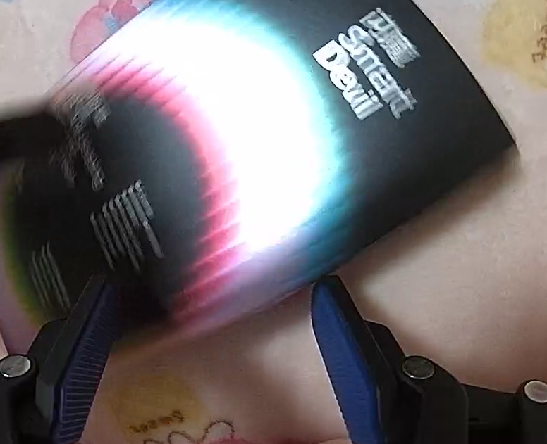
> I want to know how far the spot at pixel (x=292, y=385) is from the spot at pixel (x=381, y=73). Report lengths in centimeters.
Roughly 9.5 cm
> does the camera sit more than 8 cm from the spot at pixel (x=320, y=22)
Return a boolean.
True
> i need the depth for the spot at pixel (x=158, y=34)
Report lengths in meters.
Roughly 0.122 m
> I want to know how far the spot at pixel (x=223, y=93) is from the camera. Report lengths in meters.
Roughly 0.118 m
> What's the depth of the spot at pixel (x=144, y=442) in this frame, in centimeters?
Roughly 15.0 cm
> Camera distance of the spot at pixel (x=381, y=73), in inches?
Roughly 4.2 in
